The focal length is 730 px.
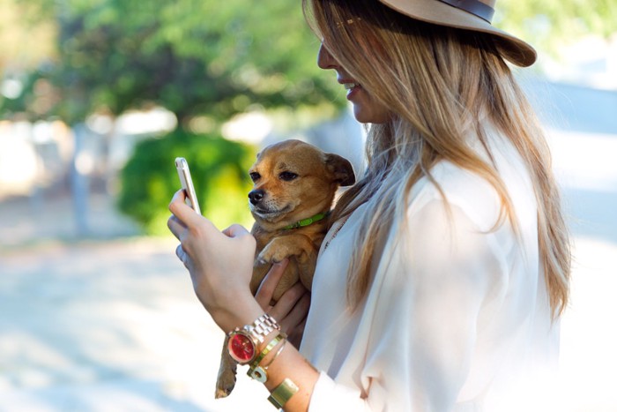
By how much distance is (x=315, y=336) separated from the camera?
134 cm

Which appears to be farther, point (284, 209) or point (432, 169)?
point (284, 209)

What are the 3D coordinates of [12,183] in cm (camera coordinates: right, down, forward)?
(-777, -58, 1906)

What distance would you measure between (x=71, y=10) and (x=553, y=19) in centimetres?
689

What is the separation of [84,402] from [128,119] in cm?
1506

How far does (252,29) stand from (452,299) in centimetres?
858

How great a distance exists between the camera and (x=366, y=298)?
1.26 metres

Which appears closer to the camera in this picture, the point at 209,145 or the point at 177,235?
the point at 177,235

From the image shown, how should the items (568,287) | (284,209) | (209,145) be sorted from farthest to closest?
(209,145)
(284,209)
(568,287)

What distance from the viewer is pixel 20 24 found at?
13.0 meters

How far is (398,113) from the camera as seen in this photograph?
1.30 metres

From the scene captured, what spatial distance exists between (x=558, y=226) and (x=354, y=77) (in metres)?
0.52

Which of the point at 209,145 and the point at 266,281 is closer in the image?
the point at 266,281

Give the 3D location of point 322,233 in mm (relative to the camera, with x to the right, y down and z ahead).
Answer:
(35, 70, 1860)

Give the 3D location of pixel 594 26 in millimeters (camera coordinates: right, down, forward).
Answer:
(2697, -1687, 6840)

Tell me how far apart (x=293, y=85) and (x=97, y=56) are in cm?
313

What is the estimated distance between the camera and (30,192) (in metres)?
18.1

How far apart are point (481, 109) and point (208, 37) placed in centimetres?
918

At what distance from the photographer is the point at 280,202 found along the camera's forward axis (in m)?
1.98

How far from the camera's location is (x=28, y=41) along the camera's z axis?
15305 mm

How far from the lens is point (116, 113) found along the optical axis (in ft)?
39.2

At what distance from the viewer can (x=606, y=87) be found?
8.52m

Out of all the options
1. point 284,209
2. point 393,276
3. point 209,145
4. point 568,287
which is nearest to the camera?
point 393,276
